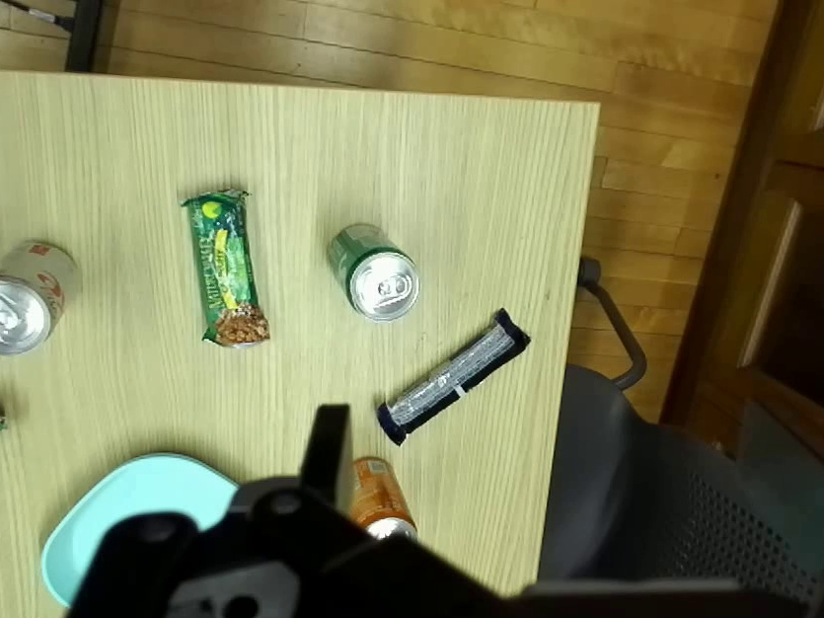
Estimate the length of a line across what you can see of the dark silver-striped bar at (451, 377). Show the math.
True span: about 15.8 cm
Opposite edges: (384, 432), (516, 326)
Apparent span = sqrt((516 - 384)^2 + (432 - 326)^2) = 169 px
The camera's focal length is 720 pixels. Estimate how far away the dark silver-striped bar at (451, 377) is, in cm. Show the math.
Distance = focal length * true span / apparent span = 720 * 15.8 / 169 = 67.3 cm
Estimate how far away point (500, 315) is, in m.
0.675
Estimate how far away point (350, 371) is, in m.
0.665
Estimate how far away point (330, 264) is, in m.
0.622
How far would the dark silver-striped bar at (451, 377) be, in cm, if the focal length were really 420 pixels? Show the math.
Distance = focal length * true span / apparent span = 420 * 15.8 / 169 = 39.3 cm
